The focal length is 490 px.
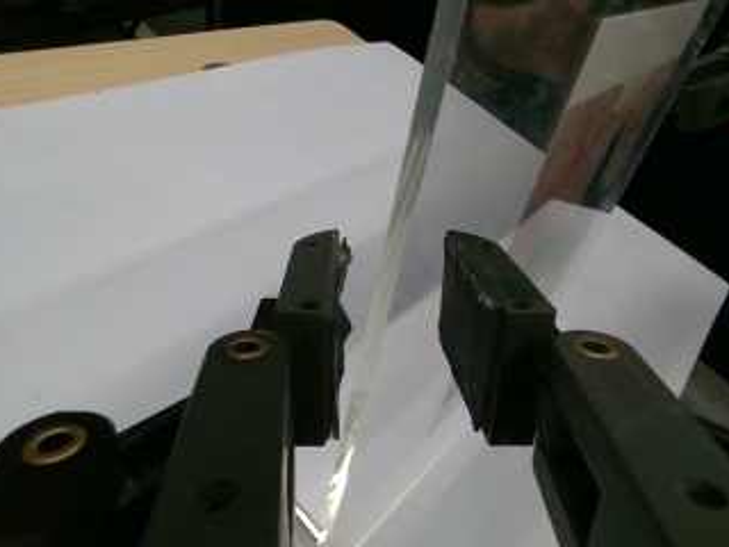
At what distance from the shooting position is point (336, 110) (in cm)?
51.6

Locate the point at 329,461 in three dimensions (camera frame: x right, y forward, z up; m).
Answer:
(-0.019, 0.269, -0.103)

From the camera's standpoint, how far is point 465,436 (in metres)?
0.309

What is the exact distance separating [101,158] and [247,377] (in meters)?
0.357

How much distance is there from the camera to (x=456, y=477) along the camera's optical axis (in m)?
0.288

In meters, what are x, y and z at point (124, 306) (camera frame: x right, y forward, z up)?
(-0.143, 0.291, -0.020)

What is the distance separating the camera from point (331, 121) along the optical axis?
49.7cm

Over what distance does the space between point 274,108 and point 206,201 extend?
158 mm

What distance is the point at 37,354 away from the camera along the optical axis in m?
0.257

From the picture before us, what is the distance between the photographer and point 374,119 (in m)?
0.529

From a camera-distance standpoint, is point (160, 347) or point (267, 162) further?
point (267, 162)

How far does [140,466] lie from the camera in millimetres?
64

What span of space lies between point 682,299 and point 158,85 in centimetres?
54.2

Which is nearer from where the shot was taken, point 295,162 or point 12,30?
point 295,162

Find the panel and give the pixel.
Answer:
(395, 263)

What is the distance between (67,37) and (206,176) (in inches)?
53.18

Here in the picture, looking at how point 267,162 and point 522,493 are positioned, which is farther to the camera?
point 267,162

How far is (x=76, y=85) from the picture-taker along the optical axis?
0.423 m
